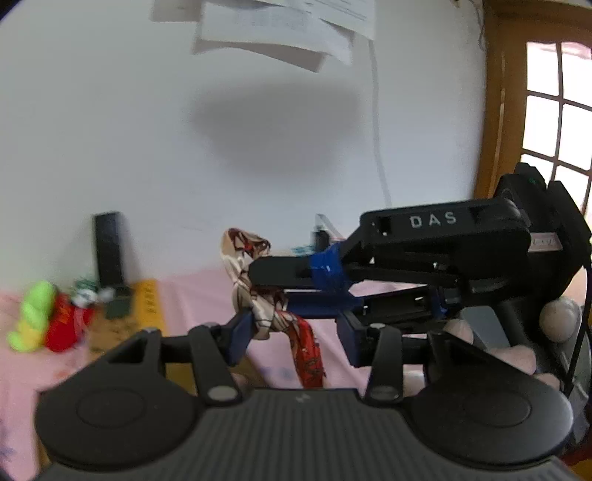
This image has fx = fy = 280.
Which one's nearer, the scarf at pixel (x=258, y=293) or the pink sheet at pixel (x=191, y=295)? The scarf
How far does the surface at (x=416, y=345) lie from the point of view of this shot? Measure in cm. 9.0 centimetres
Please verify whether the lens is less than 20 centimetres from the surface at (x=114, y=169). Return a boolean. False
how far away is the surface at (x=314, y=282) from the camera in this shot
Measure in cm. 15.0 centimetres
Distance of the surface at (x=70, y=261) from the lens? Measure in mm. 482 millimetres
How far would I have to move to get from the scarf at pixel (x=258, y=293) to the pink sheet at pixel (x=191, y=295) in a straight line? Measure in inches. 19.6 inches
